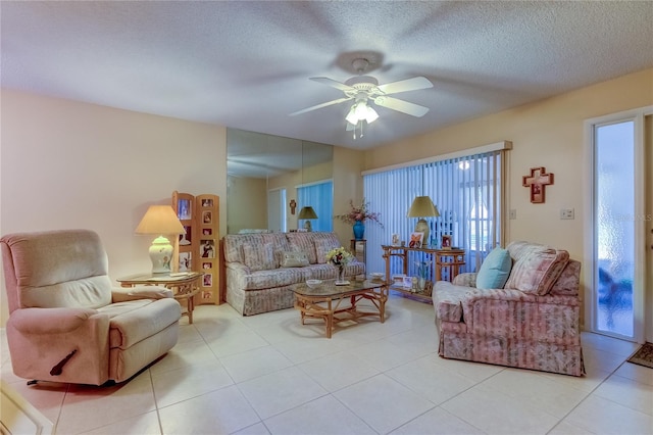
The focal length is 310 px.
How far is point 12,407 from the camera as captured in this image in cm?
82

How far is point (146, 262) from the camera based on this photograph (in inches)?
154

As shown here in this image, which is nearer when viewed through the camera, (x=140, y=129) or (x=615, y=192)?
(x=615, y=192)

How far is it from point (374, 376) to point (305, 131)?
11.5ft

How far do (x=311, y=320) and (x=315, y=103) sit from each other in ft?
8.03

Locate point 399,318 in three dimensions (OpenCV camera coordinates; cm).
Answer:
(84, 115, 355)

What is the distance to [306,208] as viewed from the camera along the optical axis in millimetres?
5289

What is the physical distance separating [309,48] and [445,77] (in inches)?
52.5

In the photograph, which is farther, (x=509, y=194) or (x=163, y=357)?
(x=509, y=194)

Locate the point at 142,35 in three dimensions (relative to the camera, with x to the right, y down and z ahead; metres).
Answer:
(-1.32, -1.31, 2.22)

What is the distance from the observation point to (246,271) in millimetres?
3822

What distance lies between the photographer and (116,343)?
6.75 feet

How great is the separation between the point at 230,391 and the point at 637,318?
3.58 meters

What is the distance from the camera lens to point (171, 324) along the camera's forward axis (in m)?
2.56

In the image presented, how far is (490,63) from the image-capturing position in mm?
2635

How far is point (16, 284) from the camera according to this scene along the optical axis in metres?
2.12

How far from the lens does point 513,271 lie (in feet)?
8.79

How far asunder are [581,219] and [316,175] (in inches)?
143

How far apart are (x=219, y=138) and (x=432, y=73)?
117 inches

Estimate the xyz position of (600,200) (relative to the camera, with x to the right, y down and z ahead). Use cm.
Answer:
(272, -17, 308)

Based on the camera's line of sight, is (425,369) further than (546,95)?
No

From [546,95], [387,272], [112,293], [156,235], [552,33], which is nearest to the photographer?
[552,33]

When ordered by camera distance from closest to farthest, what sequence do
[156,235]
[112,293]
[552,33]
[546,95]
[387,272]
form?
[552,33] < [112,293] < [546,95] < [156,235] < [387,272]
